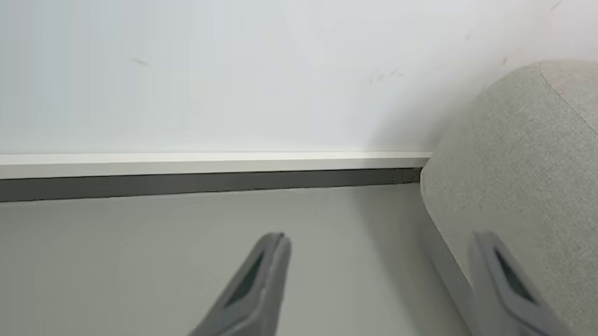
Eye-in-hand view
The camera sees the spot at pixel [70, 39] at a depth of 45.8 centimeters.
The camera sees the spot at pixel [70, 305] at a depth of 49.2 centimeters.
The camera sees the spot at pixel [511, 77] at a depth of 49.2 centimeters.
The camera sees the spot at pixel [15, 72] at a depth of 46.6 centimeters.
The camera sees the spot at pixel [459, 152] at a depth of 52.5 centimeters.
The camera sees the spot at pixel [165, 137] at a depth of 57.2 centimeters.
